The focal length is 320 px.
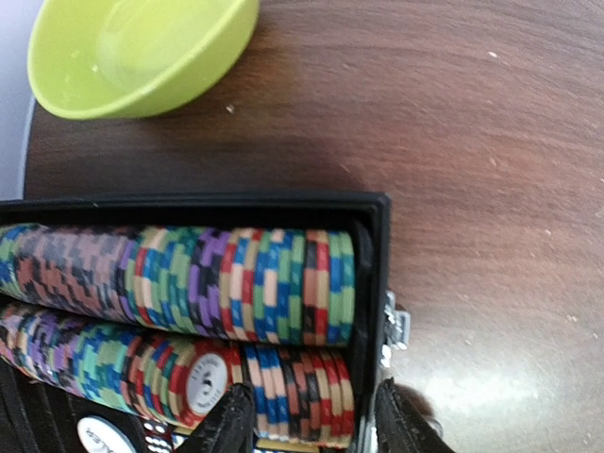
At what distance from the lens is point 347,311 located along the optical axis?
0.09 metres

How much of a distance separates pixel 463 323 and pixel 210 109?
152 millimetres

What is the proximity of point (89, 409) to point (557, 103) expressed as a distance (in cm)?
31.8

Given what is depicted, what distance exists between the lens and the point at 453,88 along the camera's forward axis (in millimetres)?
124

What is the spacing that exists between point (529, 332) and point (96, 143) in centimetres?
24.5

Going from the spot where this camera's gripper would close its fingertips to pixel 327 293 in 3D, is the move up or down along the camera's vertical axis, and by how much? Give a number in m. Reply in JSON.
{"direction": "up", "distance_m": 0.036}

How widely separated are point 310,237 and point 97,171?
126mm

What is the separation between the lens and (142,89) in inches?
3.24

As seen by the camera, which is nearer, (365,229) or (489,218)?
(365,229)

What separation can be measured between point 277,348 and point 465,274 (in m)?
0.09

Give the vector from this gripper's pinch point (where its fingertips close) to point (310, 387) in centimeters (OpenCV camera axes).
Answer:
(-0.1, -0.3, 0.3)

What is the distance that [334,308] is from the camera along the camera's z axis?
8.8 cm

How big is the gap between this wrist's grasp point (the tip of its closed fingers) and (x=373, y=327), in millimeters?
30

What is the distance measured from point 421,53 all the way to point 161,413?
18.7 centimetres

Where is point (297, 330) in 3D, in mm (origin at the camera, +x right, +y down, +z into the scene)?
(-4, 28, 92)

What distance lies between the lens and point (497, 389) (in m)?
0.13

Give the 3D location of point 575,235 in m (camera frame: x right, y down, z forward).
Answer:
(0.133, 0.000, 0.122)

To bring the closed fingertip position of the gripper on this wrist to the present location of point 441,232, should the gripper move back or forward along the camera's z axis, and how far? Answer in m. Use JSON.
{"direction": "forward", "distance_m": 0.035}

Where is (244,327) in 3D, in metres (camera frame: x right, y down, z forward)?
(-0.020, 0.028, 0.094)

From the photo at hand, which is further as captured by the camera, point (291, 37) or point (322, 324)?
point (291, 37)

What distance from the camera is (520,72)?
0.394 feet

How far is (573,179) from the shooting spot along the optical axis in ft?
0.40

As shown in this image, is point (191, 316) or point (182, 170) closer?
point (191, 316)

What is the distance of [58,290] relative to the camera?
0.320 ft

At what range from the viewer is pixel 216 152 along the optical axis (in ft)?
0.44
